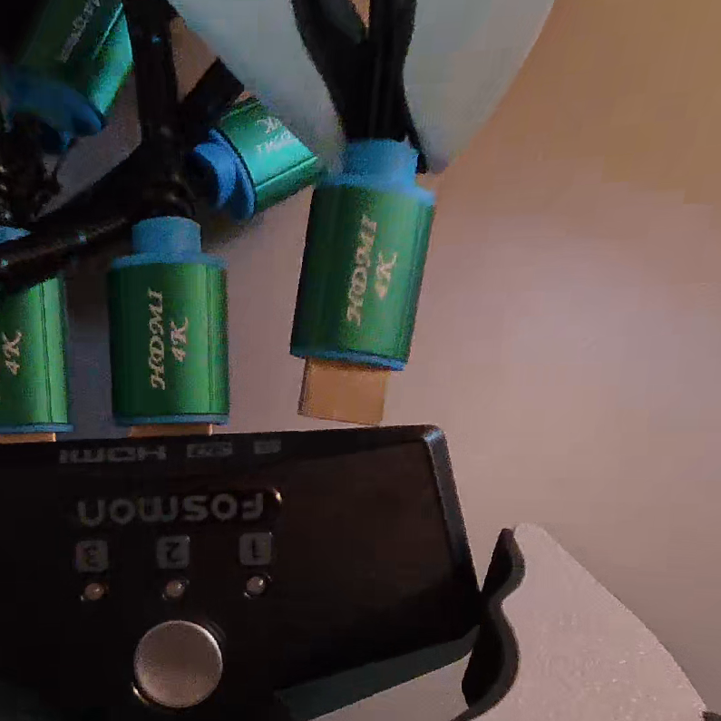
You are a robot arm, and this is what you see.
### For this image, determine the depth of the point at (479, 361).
18.7 cm.

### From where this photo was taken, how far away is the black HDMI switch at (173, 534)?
11.2 cm.

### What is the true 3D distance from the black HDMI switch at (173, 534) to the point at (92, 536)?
1.3 cm.

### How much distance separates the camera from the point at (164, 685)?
10.3 cm.

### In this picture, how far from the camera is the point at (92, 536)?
10.9 cm.

